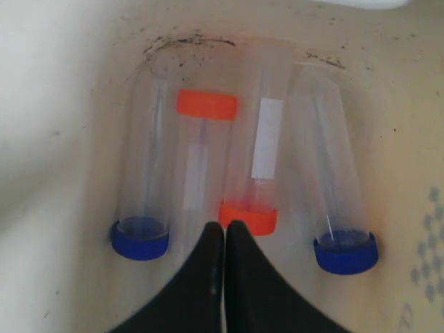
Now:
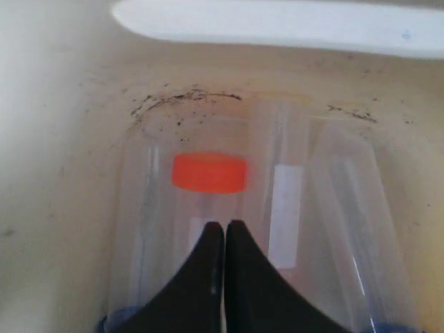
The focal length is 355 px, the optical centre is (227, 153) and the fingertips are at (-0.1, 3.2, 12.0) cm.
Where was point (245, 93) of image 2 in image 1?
[238, 39]
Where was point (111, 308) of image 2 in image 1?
[123, 214]
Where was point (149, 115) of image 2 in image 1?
[156, 56]
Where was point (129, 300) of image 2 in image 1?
[137, 211]
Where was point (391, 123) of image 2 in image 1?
[356, 69]
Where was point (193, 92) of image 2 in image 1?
[195, 37]
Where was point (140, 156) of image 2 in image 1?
[148, 91]
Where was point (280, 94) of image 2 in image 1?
[268, 41]
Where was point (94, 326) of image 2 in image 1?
[109, 227]
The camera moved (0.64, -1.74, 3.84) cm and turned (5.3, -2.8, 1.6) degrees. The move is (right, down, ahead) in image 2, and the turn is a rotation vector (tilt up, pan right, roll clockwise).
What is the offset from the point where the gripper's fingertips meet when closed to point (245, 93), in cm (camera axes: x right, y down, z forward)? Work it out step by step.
Same point in image 1: (238, 39)
Lens distortion: small
Without the rotation = (238, 39) rotated by (-5.3, 2.8, -1.6) degrees = (252, 74)
Parallax in y = 74 − 93 = -19 px
Pixels from centre = 74 − 153 = -79 px
Depth = (focal length × move down − pixels from centre × move ahead) / parallax = (355 × (-1.74) − (-79) × 3.84) / (-19) = (-617.7 − (-303.36)) / (-19) = -314.34 / (-19) = 16.5 cm
Right of the camera = (x − centre x) × depth / focal length = (245 − 227) × 16.5 / 355 = 0.8 cm
Down from the camera = (y − centre y) × depth / focal length = (93 − 153) × 16.5 / 355 = -2.8 cm
From the fingertips = (right, down, depth) − fingertips = (0.8, -2.8, 16.5) − (-0.1, 3.2, 12.0) = (0.9, -6.0, 4.5) cm
Would closing now pinch that exact spot? no
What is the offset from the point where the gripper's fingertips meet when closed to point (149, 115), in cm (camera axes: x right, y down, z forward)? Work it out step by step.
Same point in image 1: (156, 56)
Lens distortion: small
Without the rotation = (156, 56) rotated by (-5.3, 2.8, -1.6) degrees = (173, 93)
Parallax in x = 173 − 149 = 24 px
Pixels from centre = 173 − 227 = -54 px
Depth = (focal length × move right − pixels from centre × move ahead) / parallax = (355 × 0.64 − (-54) × 3.84) / 24 = (227.2 − (-207.36)) / 24 = 434.56 / 24 = 18.1 cm
Right of the camera = (x − centre x) × depth / focal length = (149 − 227) × 18.1 / 355 = -4.0 cm
Down from the camera = (y − centre y) × depth / focal length = (115 − 153) × 18.1 / 355 = -1.9 cm
From the fingertips = (right, down, depth) − fingertips = (-4.0, -1.9, 18.1) − (-0.1, 3.2, 12.0) = (-3.9, -5.1, 6.1) cm
Would closing now pinch that exact spot? no
